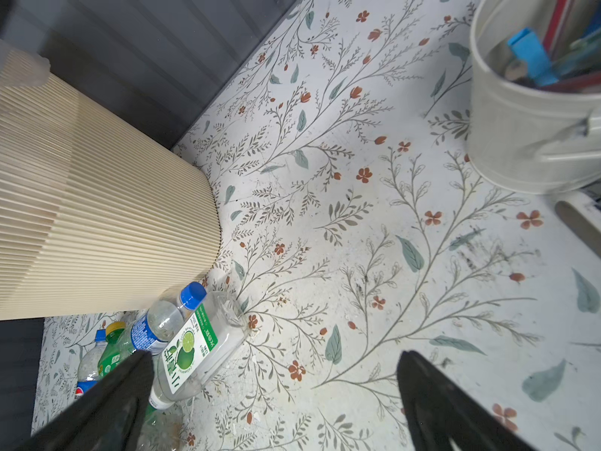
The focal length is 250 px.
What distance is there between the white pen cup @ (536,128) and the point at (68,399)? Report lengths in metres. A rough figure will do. 0.80
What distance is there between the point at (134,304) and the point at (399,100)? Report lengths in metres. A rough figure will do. 0.42
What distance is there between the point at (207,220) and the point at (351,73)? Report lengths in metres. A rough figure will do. 0.27
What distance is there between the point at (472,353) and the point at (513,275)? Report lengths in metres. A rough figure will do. 0.06
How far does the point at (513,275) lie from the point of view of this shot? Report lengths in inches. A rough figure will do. 8
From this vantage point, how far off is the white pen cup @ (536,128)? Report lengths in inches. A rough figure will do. 6
